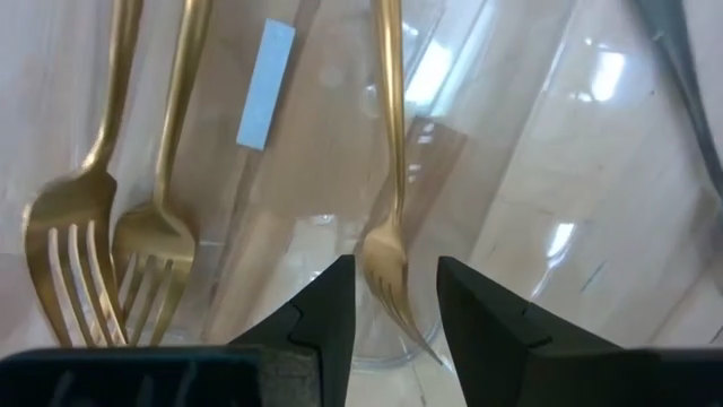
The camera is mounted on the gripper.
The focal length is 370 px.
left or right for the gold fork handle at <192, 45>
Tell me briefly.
Left!
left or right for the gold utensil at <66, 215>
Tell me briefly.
Left!
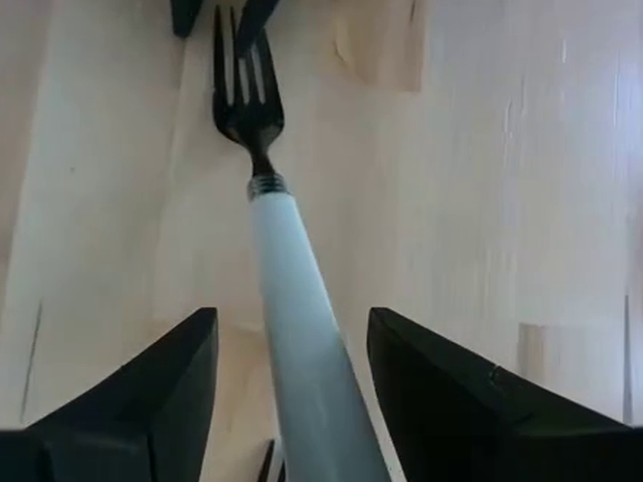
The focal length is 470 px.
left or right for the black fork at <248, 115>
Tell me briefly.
Left!
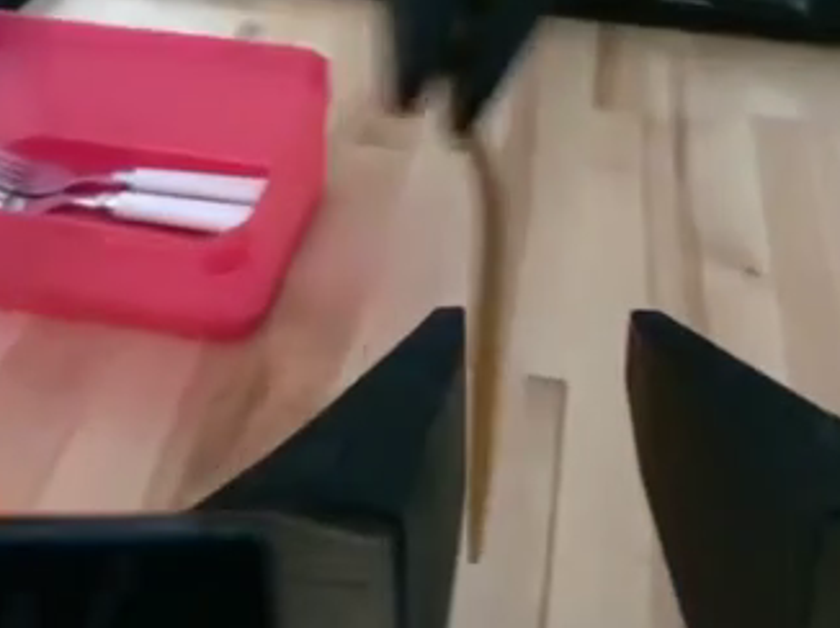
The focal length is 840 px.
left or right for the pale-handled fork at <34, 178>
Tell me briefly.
Left!
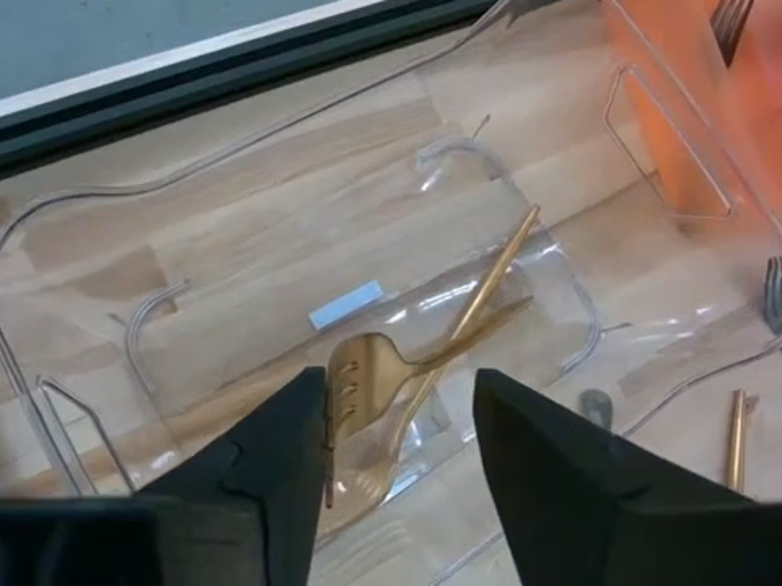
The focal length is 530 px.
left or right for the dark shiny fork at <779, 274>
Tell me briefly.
Right!
